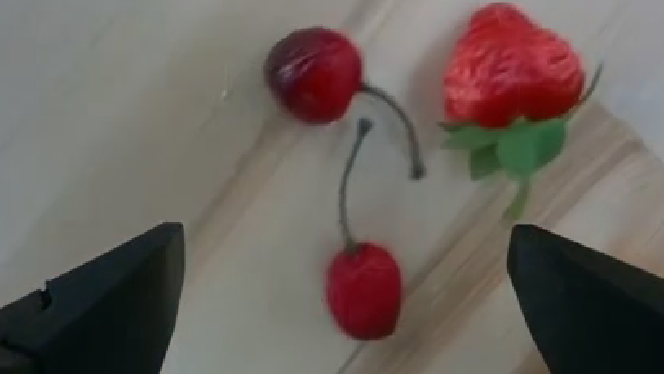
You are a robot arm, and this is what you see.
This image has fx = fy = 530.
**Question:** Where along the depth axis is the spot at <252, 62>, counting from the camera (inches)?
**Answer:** approx. 5.1 inches

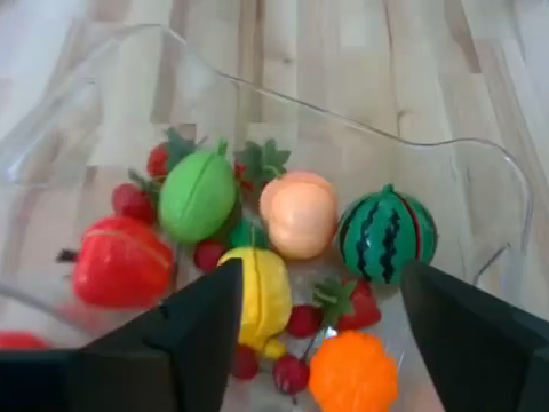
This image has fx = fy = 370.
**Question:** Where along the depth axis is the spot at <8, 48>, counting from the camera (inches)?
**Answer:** approx. 14.7 inches

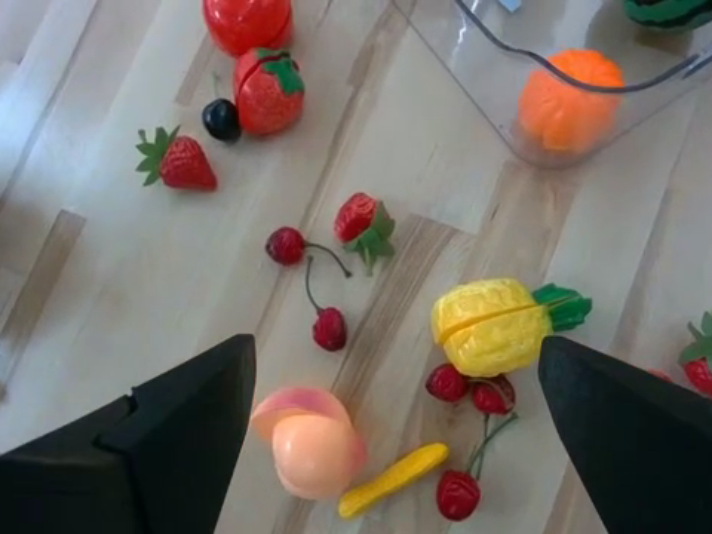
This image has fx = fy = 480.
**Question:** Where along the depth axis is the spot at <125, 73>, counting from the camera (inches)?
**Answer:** approx. 13.2 inches

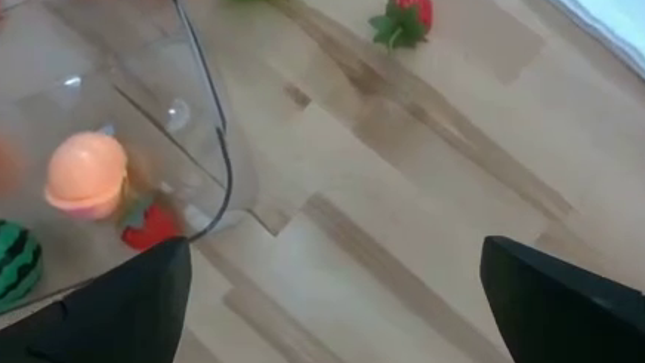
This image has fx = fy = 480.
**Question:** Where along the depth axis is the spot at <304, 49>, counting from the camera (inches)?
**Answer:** approx. 13.4 inches

